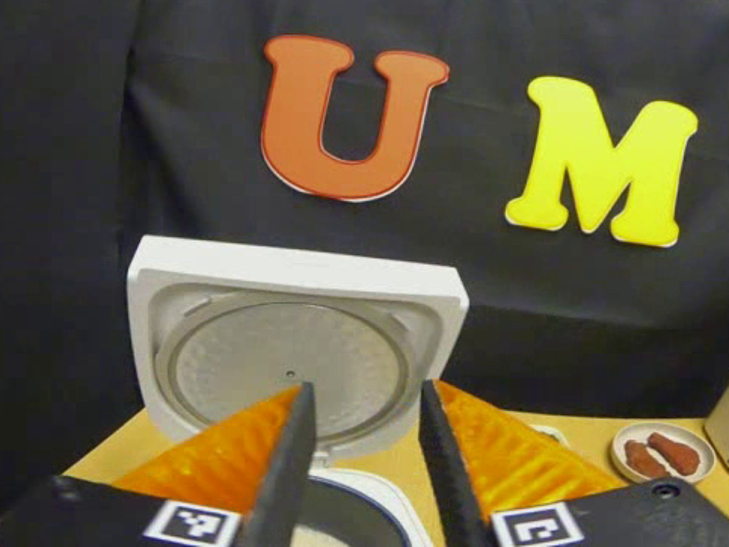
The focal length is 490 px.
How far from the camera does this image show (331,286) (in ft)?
0.967

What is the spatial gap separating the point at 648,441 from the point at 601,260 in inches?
14.33

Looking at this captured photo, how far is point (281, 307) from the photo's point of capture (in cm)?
30.6

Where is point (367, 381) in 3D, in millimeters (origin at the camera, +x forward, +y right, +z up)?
(365, 2, -95)

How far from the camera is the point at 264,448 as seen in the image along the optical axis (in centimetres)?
12.0

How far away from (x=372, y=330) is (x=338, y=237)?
47.8 cm

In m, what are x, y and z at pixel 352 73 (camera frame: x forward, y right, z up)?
(0.712, -0.022, 0.363)

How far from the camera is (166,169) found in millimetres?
790

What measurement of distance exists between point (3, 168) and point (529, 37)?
85.8 cm

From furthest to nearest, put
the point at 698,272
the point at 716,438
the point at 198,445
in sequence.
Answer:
the point at 698,272
the point at 716,438
the point at 198,445

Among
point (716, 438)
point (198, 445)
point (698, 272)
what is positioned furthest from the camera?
point (698, 272)

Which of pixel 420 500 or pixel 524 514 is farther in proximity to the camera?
pixel 420 500

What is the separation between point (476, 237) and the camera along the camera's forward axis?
30.09 inches

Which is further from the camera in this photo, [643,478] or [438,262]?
[438,262]

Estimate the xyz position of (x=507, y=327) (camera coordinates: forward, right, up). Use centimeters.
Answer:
(79.5, 24.1, -11.0)

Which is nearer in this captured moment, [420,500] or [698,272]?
[420,500]

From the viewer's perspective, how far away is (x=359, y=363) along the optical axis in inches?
13.79

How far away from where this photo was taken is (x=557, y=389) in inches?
32.46

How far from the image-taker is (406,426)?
1.303ft

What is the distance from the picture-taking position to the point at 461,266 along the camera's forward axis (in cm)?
78.0

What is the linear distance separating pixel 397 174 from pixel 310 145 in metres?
0.154

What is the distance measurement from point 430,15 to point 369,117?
0.722ft
